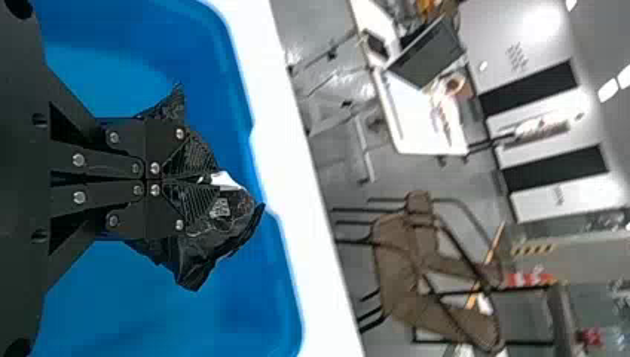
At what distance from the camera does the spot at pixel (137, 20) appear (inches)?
10.4

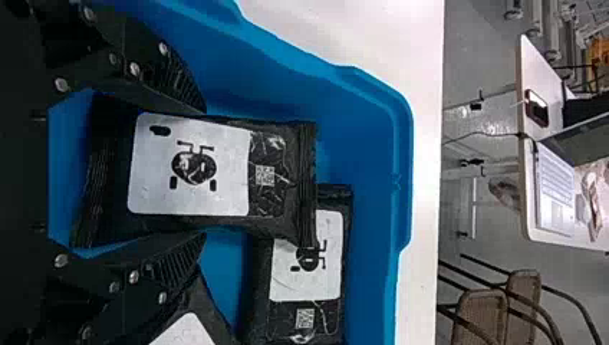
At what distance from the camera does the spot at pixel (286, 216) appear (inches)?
8.3

